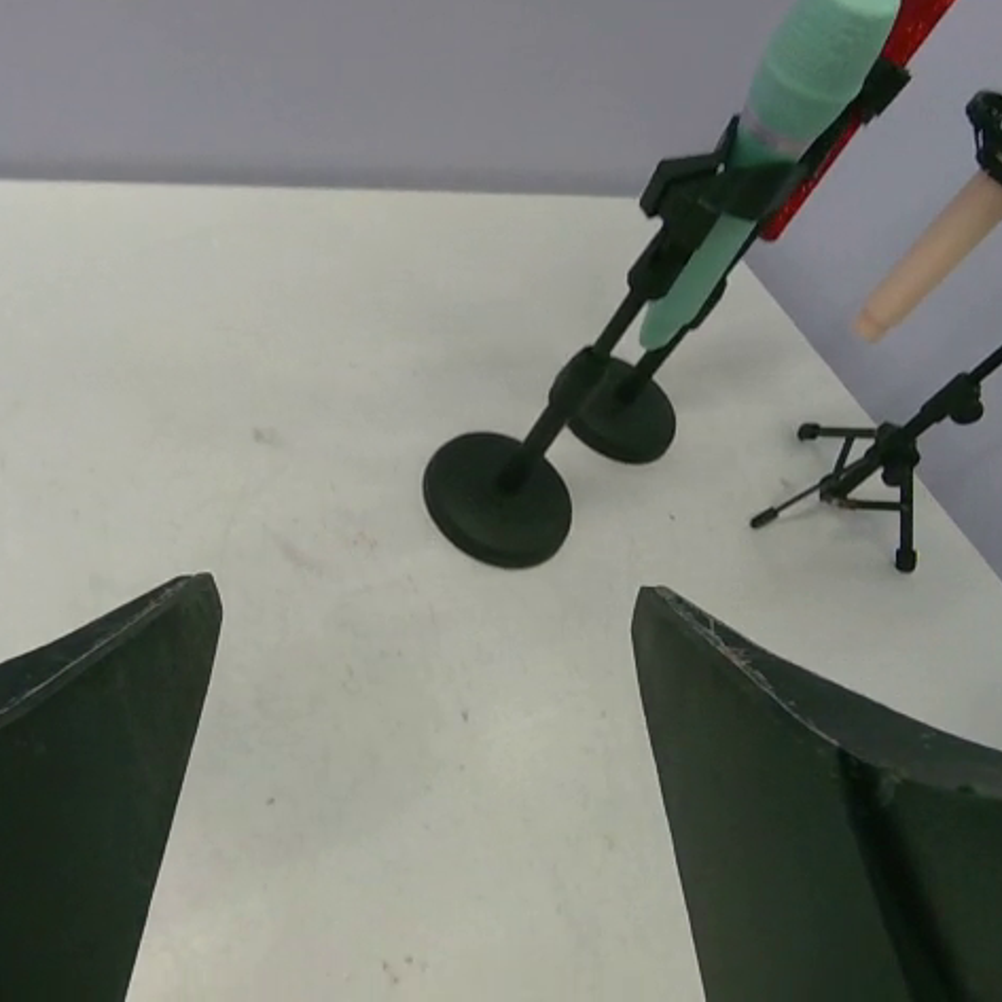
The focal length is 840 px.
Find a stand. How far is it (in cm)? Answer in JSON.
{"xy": [498, 498], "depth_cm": 57.5}
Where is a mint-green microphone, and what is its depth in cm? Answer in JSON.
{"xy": [827, 43], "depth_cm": 34.1}
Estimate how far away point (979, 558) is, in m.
0.769
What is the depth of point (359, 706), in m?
0.468
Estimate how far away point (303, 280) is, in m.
0.652
